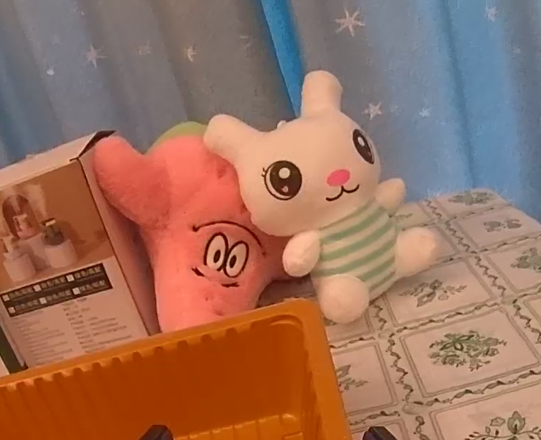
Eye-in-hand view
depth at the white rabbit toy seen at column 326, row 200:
40 centimetres
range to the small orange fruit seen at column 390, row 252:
not in frame
